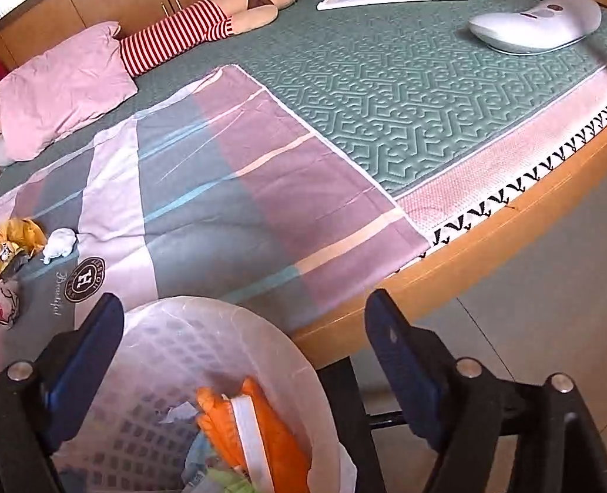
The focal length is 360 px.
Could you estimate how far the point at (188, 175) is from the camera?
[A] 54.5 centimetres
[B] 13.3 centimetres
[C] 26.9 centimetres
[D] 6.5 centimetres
[A] 54.5 centimetres
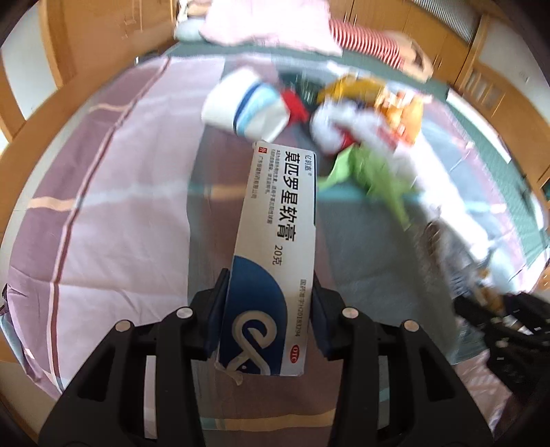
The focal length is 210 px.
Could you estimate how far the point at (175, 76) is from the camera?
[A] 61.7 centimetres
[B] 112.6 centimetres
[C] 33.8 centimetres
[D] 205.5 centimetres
[C] 33.8 centimetres
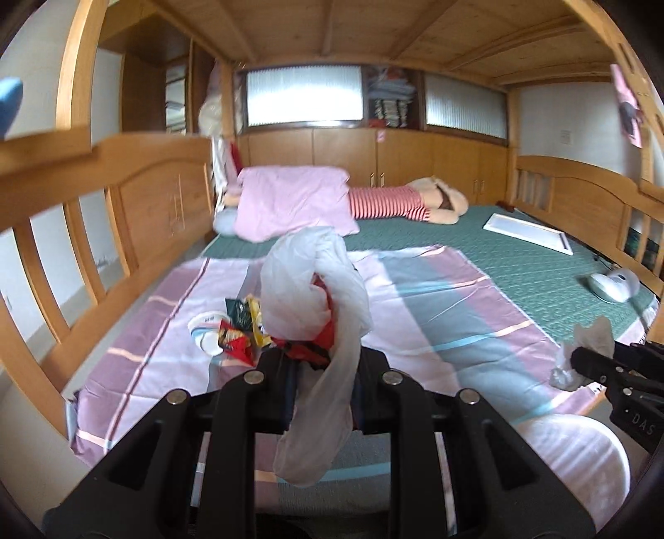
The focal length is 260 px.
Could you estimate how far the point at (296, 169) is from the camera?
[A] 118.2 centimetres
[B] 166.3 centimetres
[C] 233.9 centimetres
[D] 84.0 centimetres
[A] 118.2 centimetres
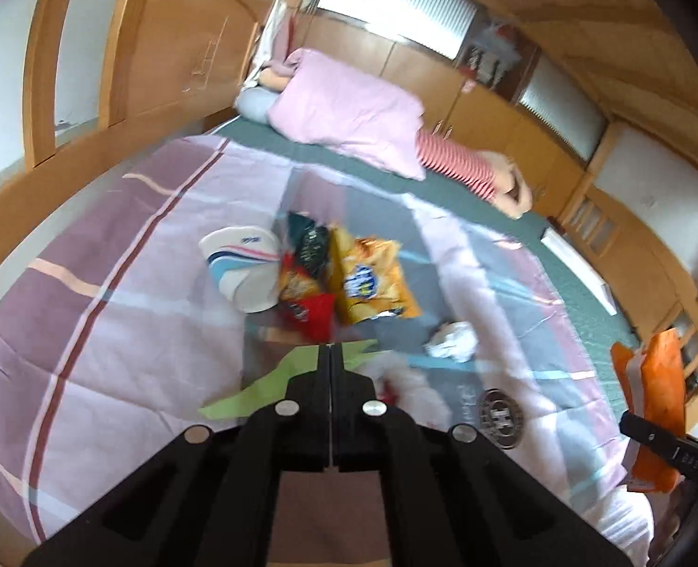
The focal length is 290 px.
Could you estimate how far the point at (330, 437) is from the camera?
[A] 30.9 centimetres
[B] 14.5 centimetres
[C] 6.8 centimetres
[C] 6.8 centimetres
